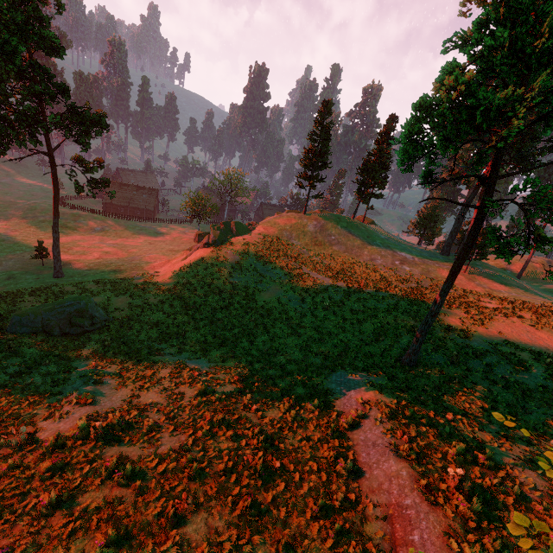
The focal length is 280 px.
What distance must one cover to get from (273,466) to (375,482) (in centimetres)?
334

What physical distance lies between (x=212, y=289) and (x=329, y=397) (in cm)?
1774

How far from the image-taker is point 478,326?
22250 millimetres

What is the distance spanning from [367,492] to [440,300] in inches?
439

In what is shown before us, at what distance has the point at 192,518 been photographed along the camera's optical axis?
7109 millimetres

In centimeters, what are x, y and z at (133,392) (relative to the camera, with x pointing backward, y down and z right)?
(-1390, 584, -719)

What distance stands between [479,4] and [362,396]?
18.4 meters

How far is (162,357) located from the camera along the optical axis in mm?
18078

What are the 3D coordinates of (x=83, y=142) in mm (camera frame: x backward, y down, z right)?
(-26047, -12657, -18192)

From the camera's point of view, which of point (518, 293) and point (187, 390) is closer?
point (187, 390)

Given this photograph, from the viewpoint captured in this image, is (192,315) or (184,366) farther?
(192,315)

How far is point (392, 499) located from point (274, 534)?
151 inches

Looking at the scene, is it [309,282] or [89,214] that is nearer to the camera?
[309,282]

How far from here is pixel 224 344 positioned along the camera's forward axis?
67.8 ft

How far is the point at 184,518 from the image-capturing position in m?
7.10

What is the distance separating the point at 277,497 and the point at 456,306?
24.7 m

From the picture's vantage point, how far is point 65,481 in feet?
25.7

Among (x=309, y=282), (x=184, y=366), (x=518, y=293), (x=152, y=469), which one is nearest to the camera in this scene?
(x=152, y=469)

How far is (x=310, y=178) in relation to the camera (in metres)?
42.4

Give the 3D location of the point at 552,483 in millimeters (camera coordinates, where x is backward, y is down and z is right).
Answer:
(-9070, 6789, 9056)

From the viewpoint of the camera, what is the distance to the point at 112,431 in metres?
10.1

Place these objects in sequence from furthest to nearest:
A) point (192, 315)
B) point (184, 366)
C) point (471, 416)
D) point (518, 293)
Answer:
point (518, 293) > point (192, 315) > point (184, 366) > point (471, 416)

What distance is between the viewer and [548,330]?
22.6m
